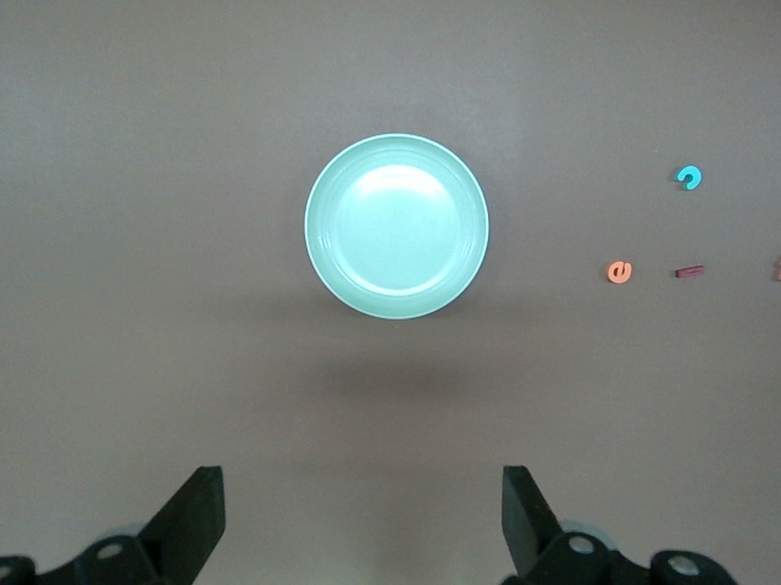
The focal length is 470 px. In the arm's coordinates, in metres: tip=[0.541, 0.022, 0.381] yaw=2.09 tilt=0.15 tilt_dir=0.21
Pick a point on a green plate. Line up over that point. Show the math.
Green plate: at (397, 213)
Where the gripper would land: (400, 276)
Gap right in the picture ≈ -0.002 m
Gap up in the picture ≈ 0.069 m
Picture right, in the arm's axes = (cos(yaw), sin(yaw)) = (cos(2.09), sin(2.09)) = (-0.496, 0.868)
Picture up, in the arm's axes = (-sin(yaw), cos(yaw)) = (-0.868, -0.496)
Move = gap right × picture right + gap up × picture up = -0.002 × (-0.496, 0.868) + 0.069 × (-0.868, -0.496) = (-0.059, -0.036) m
New position = tip + move = (0.541, 0.022) + (-0.059, -0.036) = (0.482, -0.014) m
Distance to move = √((-0.059)² + (-0.036)²) = 0.069 m
Lined up before moving (within 0.02 m)? 0.069 ≥ 0.02, so no
